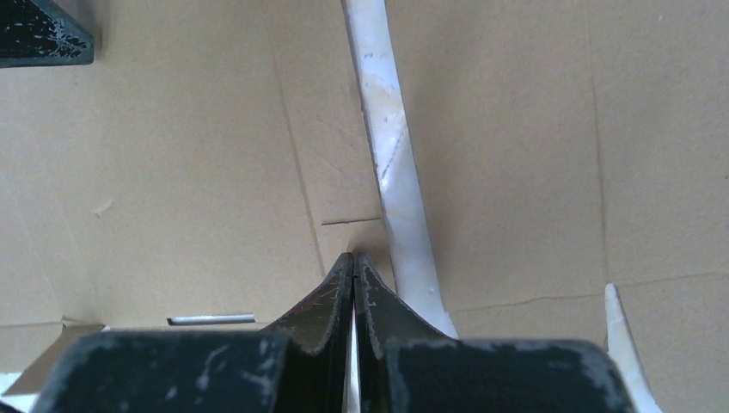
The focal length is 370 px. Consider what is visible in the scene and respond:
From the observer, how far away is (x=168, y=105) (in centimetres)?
15.5

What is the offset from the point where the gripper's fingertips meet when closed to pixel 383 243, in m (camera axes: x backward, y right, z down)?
(-0.001, 0.012, -0.006)

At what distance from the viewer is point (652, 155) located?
4.68 inches

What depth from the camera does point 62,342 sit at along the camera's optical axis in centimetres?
19.3

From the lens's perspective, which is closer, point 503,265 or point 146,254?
point 503,265

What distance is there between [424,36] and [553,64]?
4.3cm

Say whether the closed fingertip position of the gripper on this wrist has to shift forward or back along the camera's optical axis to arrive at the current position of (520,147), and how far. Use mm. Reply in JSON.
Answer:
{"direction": "back", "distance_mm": 22}

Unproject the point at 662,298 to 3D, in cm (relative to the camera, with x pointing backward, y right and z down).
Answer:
(-13.0, 10.5, 3.2)

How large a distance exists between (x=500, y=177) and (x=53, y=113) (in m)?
0.199

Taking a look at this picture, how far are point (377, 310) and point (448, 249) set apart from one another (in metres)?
0.061

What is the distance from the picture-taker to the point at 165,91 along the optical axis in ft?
0.506

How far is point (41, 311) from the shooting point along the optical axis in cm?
21.1

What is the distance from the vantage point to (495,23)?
0.119m

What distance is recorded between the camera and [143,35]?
0.490ft

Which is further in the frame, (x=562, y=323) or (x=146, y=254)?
(x=146, y=254)

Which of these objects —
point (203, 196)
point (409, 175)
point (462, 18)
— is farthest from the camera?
point (203, 196)

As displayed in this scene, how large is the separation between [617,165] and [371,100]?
86 mm

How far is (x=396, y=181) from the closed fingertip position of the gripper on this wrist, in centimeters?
3.6

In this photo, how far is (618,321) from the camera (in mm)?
136

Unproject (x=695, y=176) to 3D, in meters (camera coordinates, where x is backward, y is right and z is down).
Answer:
(-0.118, 0.106, -0.010)

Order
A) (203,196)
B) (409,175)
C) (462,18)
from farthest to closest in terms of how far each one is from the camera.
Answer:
(203,196)
(409,175)
(462,18)

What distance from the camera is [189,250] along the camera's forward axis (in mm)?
174

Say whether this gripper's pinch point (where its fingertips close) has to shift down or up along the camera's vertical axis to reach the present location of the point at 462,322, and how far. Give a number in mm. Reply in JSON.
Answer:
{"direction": "down", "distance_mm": 25}

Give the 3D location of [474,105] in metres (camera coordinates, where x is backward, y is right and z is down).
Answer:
(-0.127, 0.037, -0.035)

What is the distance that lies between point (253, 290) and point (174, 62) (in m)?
0.103

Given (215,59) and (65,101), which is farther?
(65,101)

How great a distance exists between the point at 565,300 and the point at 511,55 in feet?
0.296
